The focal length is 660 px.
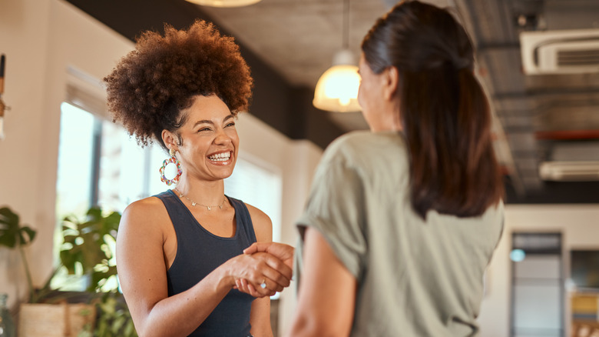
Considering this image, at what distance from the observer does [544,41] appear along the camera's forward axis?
454cm

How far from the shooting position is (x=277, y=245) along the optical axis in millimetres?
1333

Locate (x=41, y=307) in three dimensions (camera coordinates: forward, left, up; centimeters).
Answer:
(315, 123, -66)

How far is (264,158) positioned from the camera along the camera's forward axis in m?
6.96

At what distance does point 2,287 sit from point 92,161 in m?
1.37

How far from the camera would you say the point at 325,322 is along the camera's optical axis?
97 cm

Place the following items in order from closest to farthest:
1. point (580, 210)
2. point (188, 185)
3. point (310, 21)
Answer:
point (188, 185) < point (310, 21) < point (580, 210)

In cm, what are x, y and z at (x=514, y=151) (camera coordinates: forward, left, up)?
(893, -291, 22)

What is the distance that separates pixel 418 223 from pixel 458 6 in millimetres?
3474

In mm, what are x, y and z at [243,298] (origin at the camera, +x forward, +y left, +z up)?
(1680, 142, -330)

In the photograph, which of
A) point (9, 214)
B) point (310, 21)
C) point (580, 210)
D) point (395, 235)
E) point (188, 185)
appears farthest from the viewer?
point (580, 210)

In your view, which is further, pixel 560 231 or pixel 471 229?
pixel 560 231

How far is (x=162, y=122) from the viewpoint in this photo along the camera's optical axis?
1.81m

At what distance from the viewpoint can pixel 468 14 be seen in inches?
177

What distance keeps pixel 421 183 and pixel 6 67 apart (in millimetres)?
2886

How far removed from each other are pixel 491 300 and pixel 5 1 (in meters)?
11.1

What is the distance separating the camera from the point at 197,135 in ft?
5.68

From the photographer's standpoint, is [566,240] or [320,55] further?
[566,240]

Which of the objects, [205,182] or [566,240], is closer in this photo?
[205,182]

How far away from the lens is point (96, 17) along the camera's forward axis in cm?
416

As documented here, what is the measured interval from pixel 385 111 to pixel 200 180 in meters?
0.77

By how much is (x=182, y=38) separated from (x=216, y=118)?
0.34 m

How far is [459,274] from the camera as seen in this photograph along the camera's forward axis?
1.06 meters
